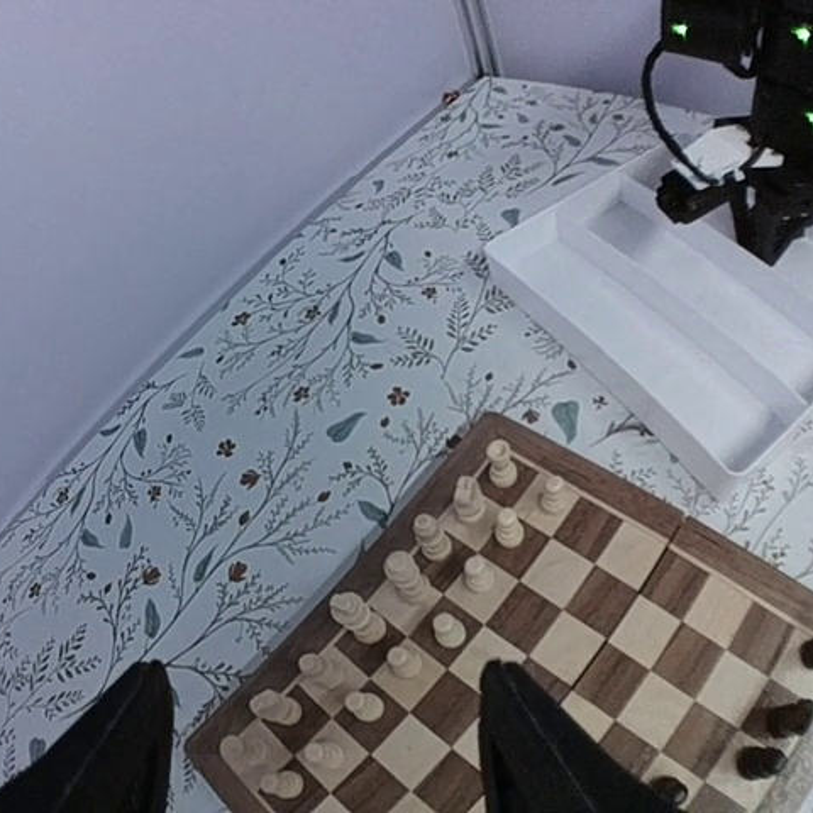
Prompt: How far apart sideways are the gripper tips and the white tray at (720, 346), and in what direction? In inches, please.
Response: Around 10.6 in to the right.

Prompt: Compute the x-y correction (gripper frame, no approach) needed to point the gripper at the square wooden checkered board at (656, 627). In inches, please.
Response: Move 6.7 in to the right and 4.9 in down.

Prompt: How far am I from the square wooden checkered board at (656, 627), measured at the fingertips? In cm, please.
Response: My estimate: 23.8 cm.

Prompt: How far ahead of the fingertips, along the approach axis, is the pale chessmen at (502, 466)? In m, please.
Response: Around 0.212 m to go.

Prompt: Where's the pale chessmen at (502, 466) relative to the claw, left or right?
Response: Right, I think.

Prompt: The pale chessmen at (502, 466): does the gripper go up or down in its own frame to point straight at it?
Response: For pointing at the pale chessmen at (502, 466), the required vertical shift in the gripper's frame is down.

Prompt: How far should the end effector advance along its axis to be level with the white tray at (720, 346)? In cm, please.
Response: Approx. 25.0 cm.

